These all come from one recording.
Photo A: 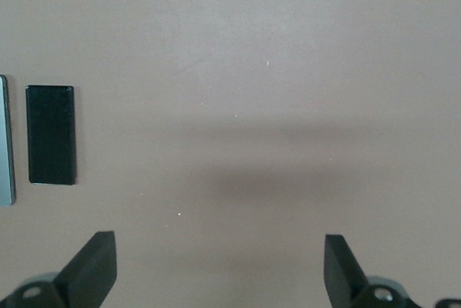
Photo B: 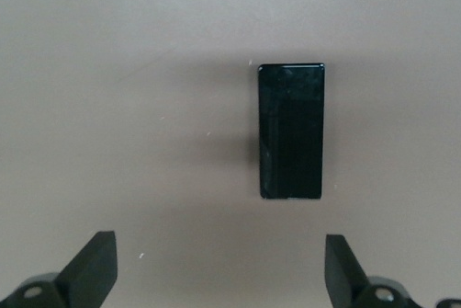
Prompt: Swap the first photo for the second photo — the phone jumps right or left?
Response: right

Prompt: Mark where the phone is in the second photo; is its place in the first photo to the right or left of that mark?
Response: left

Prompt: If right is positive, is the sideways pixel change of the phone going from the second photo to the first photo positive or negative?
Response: negative

